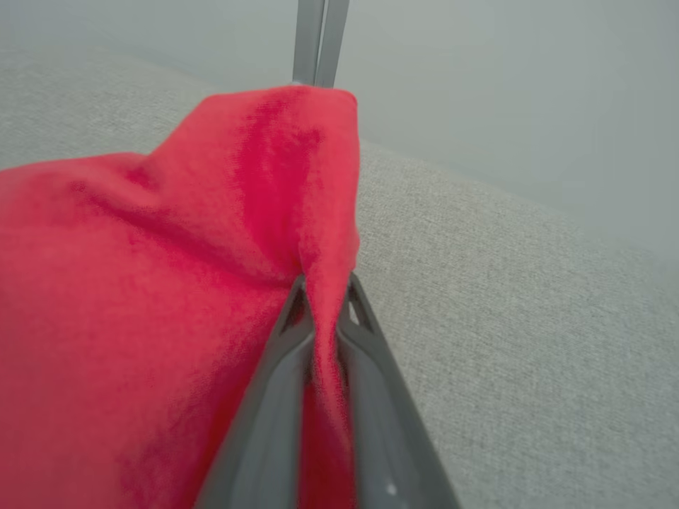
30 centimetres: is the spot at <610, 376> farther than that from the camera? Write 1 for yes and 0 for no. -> 0
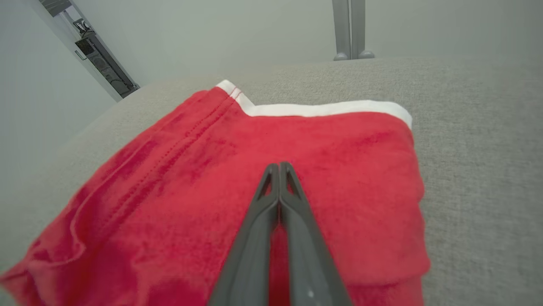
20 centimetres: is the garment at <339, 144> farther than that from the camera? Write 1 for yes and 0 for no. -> 0
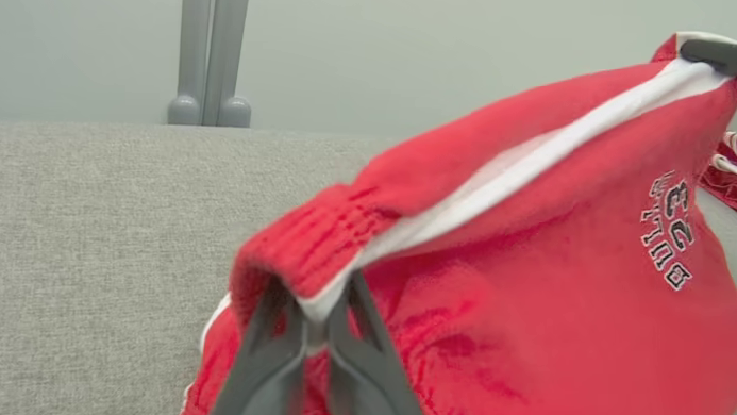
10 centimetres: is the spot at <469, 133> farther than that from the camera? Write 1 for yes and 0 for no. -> 1
